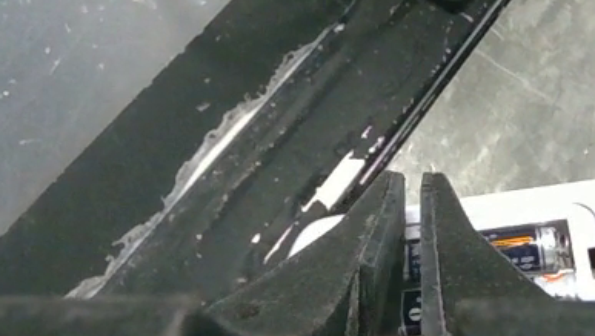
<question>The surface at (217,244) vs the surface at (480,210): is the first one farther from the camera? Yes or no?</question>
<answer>yes</answer>
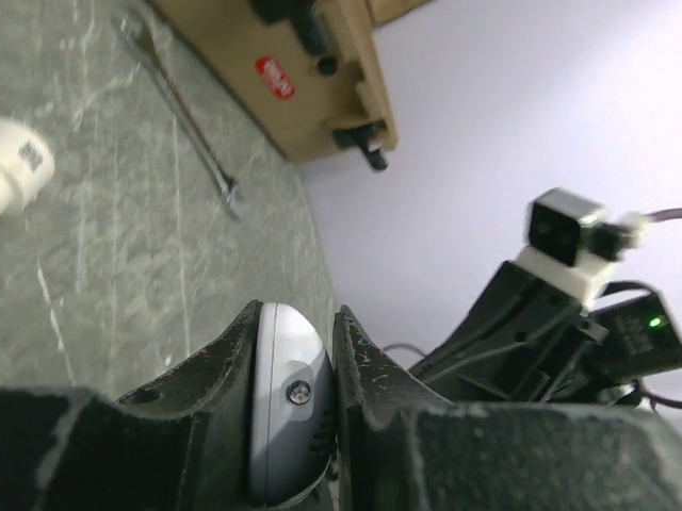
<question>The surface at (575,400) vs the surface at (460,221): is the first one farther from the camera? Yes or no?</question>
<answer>no</answer>
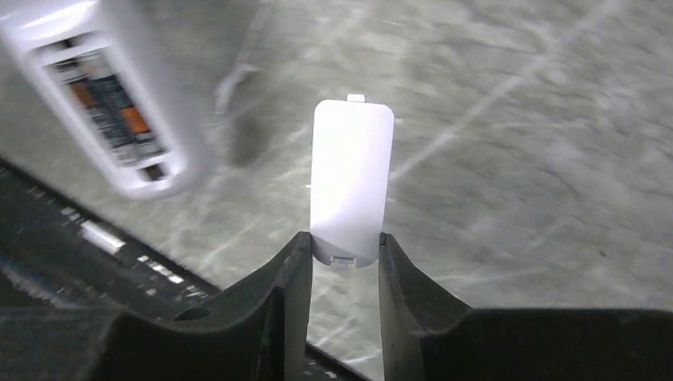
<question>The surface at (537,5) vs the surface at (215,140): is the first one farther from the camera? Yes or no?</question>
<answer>no</answer>
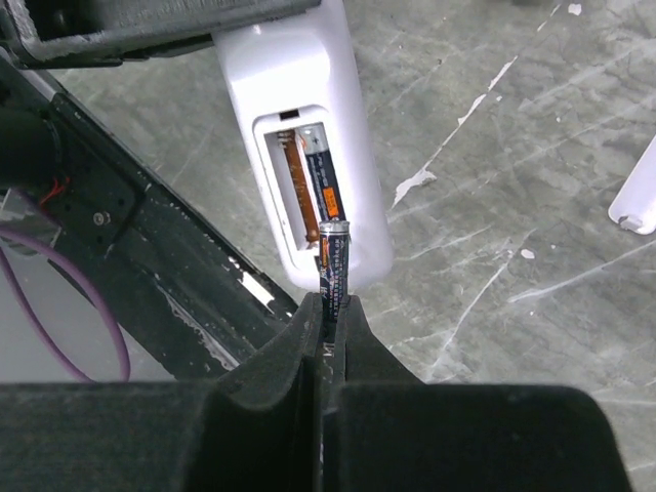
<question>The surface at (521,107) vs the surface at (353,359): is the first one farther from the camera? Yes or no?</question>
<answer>yes</answer>
